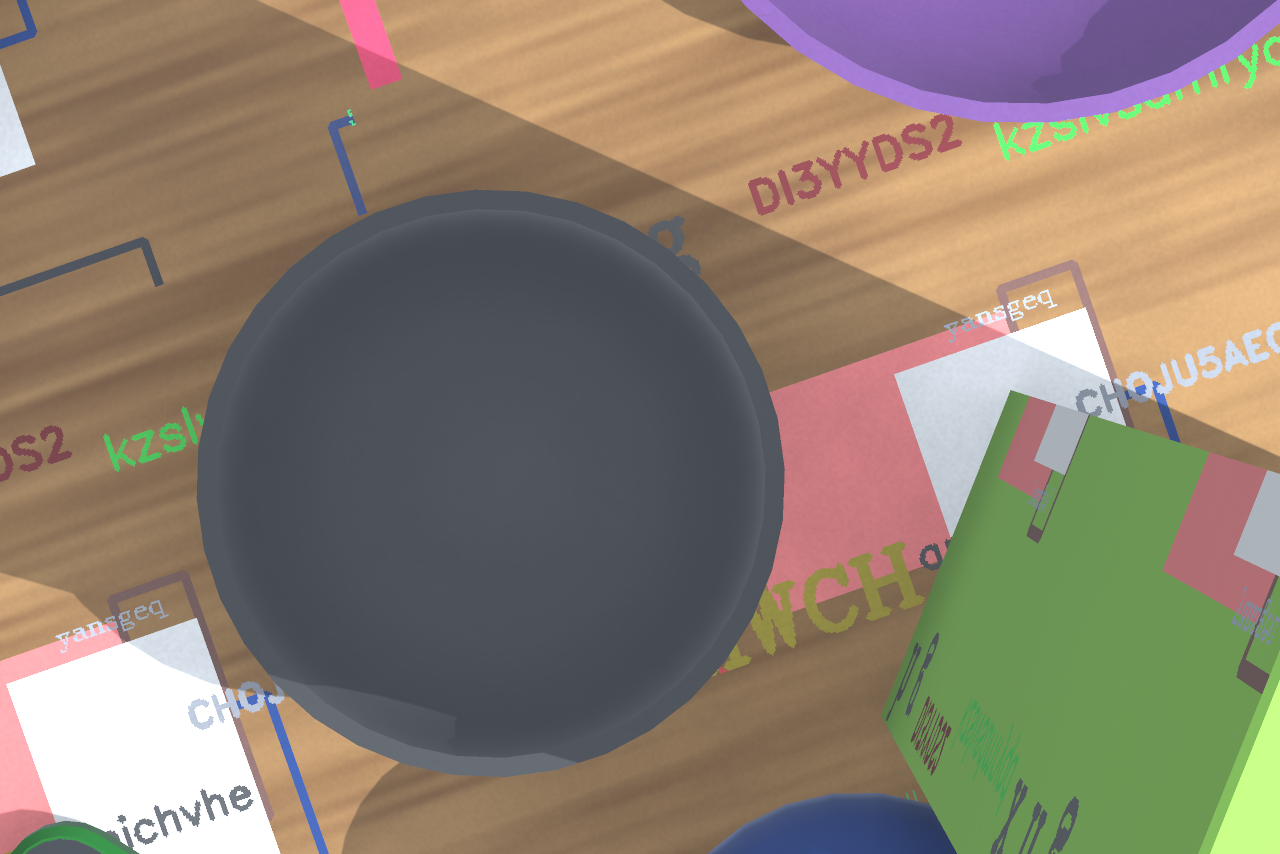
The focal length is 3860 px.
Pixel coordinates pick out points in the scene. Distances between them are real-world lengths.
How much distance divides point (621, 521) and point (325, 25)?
0.093m

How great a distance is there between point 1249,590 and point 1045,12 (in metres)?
0.271

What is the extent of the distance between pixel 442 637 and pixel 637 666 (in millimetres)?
33

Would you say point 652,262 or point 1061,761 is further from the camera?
point 652,262

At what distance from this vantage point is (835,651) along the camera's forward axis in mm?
628

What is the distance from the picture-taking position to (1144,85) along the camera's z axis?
59.8cm

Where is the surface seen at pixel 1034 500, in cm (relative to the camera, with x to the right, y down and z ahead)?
(5.5, 1.0, 53.9)

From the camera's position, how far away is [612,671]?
614mm

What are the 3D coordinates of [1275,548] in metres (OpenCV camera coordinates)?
(0.058, 0.011, 0.352)

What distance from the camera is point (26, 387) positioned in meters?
0.627

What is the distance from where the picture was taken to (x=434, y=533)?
62.4 cm

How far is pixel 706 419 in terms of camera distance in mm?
614

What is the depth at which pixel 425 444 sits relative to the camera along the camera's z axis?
623 mm

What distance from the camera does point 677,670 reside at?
60.3 centimetres

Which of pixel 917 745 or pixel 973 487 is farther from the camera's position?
pixel 973 487

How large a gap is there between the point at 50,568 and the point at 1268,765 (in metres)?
0.332

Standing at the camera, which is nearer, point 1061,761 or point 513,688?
point 1061,761
